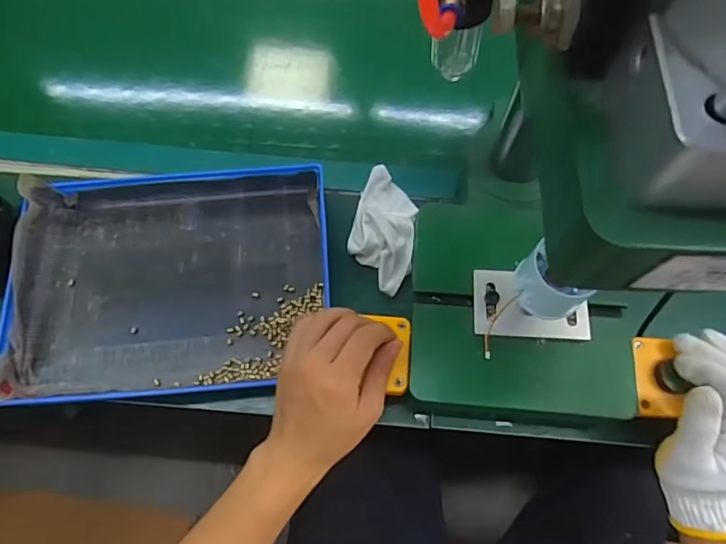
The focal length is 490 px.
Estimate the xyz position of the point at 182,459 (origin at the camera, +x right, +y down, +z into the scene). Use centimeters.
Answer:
(-39.4, 40.8, 107.5)

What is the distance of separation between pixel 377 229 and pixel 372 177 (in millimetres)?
80

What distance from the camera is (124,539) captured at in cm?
102.9

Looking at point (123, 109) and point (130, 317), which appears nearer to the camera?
point (130, 317)

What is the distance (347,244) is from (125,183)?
9.93 inches

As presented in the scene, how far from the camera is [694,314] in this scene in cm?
55.9

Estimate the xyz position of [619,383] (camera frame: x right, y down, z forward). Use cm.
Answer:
(22.1, 9.6, 42.1)

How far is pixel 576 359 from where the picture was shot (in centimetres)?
43.1

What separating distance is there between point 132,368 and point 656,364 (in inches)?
19.38

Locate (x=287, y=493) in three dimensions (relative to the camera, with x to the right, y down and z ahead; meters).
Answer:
(-0.058, 0.171, 0.380)

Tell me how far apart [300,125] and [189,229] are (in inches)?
7.57

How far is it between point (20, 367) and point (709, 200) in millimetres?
573

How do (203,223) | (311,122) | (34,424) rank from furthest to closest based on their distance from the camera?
(34,424)
(311,122)
(203,223)

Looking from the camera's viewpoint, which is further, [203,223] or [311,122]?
[311,122]

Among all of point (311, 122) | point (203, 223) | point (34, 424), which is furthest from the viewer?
point (34, 424)

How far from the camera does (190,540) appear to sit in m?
0.373

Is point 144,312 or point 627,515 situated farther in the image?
point 627,515

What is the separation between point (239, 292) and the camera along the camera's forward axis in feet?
1.707

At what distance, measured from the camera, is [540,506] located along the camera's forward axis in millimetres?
643

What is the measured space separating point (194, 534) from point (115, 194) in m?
0.383

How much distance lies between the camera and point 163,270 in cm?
53.2

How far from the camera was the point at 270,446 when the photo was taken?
0.389m

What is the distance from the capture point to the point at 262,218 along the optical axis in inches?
21.77
